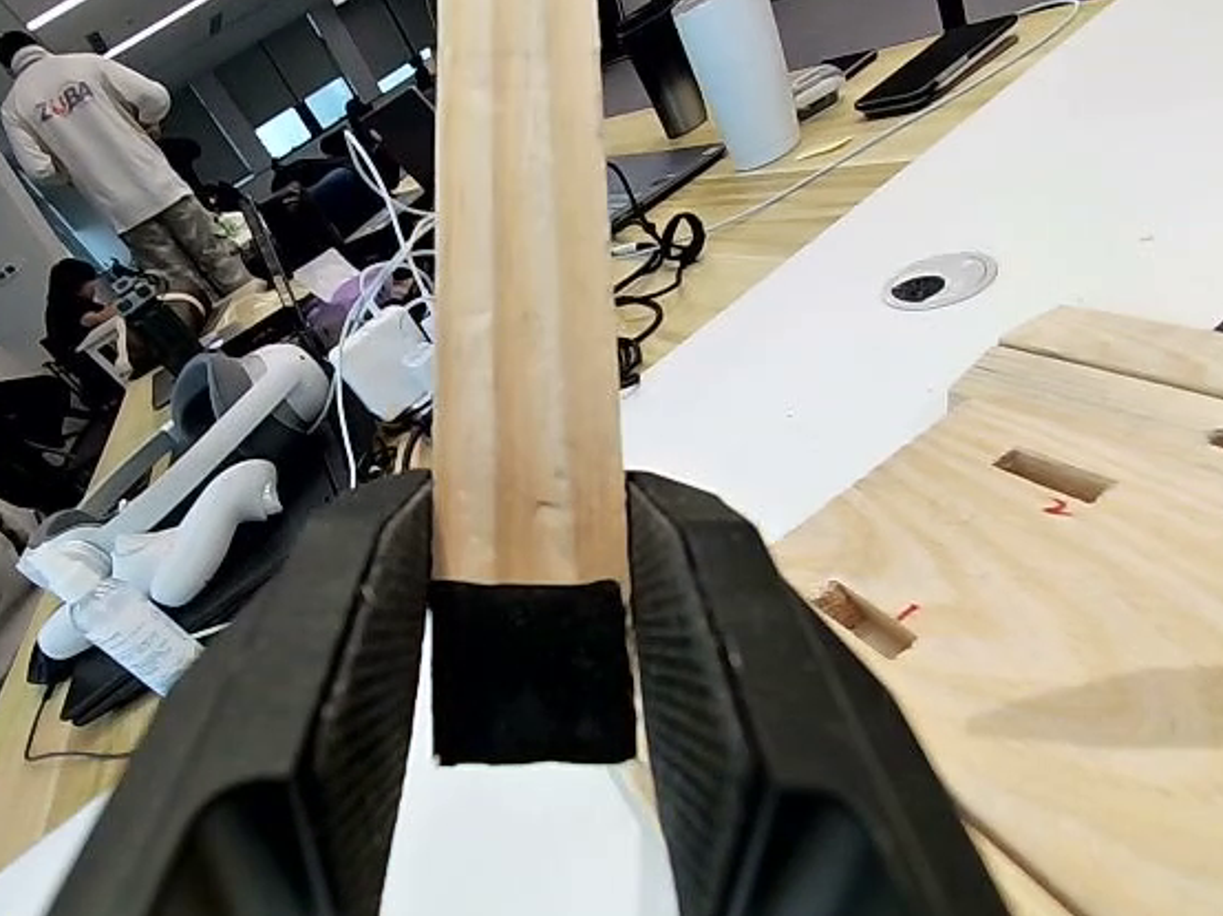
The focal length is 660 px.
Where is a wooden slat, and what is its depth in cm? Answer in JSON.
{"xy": [528, 475], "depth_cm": 9.6}
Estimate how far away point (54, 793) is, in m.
0.436
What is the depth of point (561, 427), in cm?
9.8
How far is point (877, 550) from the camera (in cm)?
24.7
